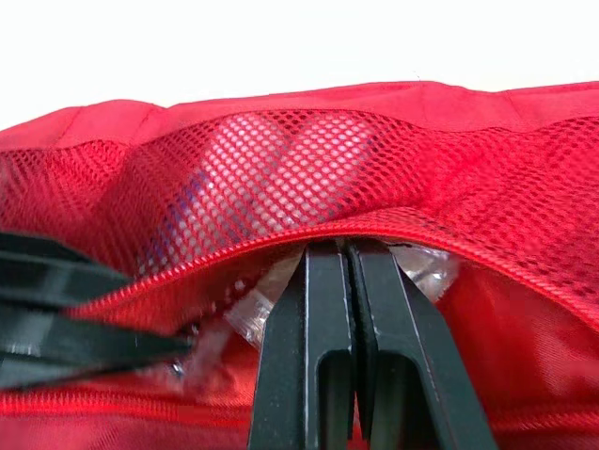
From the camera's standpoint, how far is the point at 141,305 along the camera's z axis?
88 millimetres

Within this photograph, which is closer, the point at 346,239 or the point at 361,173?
the point at 346,239

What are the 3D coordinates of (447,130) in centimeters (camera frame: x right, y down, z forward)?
(5.4, -3.5, 13.5)

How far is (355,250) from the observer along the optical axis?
77 millimetres

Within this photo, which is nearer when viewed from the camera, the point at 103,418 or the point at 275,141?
the point at 103,418

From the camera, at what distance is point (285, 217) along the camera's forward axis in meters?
0.108

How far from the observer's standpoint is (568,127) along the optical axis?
12.3 cm

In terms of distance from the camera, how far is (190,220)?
0.375 ft

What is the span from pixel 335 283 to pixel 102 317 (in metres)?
0.054

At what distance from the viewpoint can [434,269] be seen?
0.342ft

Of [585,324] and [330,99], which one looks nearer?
[585,324]

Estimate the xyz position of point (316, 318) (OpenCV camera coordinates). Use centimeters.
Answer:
(0.3, 1.6, 6.2)

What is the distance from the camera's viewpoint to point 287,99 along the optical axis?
0.506ft

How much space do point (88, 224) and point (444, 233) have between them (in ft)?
0.373

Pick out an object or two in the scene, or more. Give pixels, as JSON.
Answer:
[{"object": "clear plastic packet", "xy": [423, 268]}]

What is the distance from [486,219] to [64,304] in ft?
0.355

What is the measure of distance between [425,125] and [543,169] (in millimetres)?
43

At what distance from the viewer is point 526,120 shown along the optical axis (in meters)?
0.134
